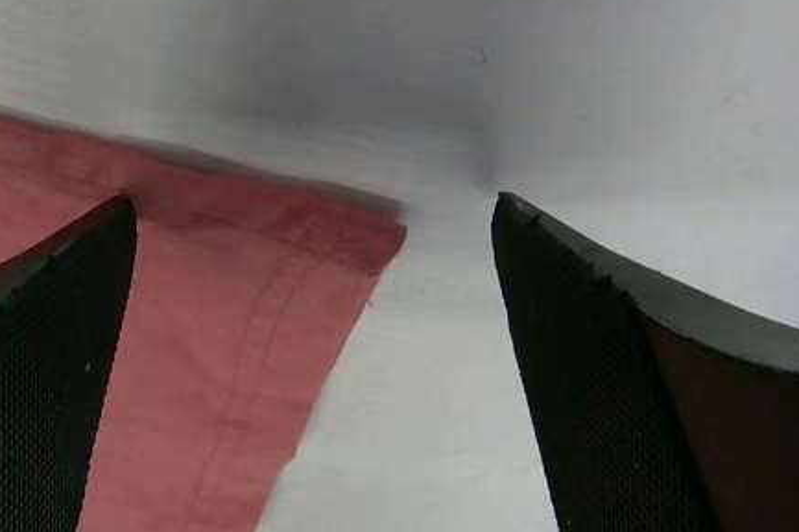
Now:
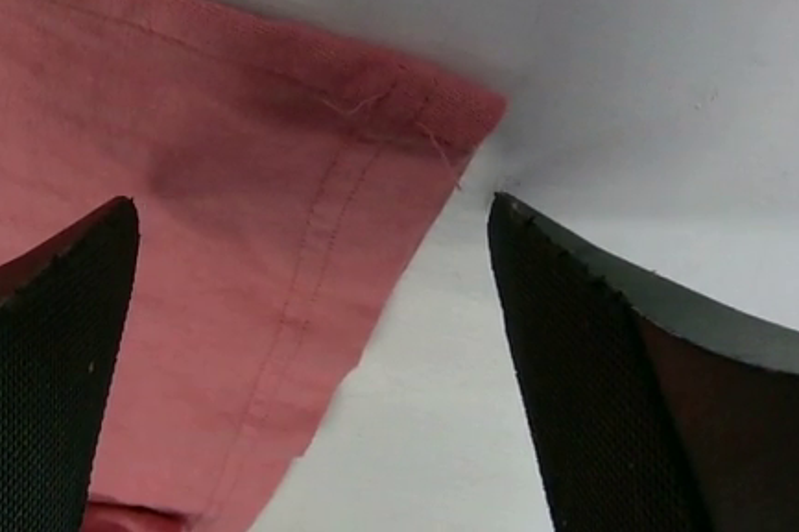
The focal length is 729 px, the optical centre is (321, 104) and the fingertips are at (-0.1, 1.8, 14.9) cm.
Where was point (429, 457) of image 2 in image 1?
out of view
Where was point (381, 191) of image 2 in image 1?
[307, 305]
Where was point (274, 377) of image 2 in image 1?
[217, 475]
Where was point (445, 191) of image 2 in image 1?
[360, 304]
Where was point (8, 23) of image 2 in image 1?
out of view
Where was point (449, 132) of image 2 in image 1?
[361, 257]
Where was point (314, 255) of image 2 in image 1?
[252, 362]
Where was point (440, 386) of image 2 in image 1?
[369, 470]
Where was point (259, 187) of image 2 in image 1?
[202, 308]
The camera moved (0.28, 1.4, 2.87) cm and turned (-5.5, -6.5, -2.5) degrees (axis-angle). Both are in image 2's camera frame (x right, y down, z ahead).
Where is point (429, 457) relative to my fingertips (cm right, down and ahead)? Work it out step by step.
In image 1: out of view, so can't triangulate
Estimated depth ≈ 24.8 cm
Right of the camera = (x - centre x) · depth / focal length = (429 - 321) · 24.8 / 729 = 3.7 cm
Down from the camera = (y - centre y) · depth / focal length = (457 - 104) · 24.8 / 729 = 12.0 cm
Offset = (right, down, depth) - fingertips = (3.7, 12.0, 24.8) - (-0.1, 1.8, 14.9) = (3.8, 10.2, 9.9) cm
Between the fingers? no
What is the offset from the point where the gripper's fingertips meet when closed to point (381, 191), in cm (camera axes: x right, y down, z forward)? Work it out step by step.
In image 1: (307, 305)
Lens distortion: small
Without the rotation = (307, 305) rotated by (5.5, 6.5, 2.5) degrees = (382, 233)
Disparity in y = 233 - 191 = 42 px
Pixels from centre = 233 - 104 = 129 px
Depth = (focal length · move down - pixels from centre · move ahead) / disparity = (729 · 1.4 - 129 · 2.87) / 42 = (1020.6 - 370.23) / 42 = 650.37 / 42 = 15.5 cm
Right of the camera = (x - centre x) · depth / focal length = (381 - 321) · 15.5 / 729 = 1.3 cm
Down from the camera = (y - centre y) · depth / focal length = (191 - 104) · 15.5 / 729 = 1.8 cm
Offset = (right, down, depth) - fingertips = (1.3, 1.8, 15.5) - (-0.1, 1.8, 14.9) = (1.4, 0.0, 0.6) cm
Between the fingers? yes
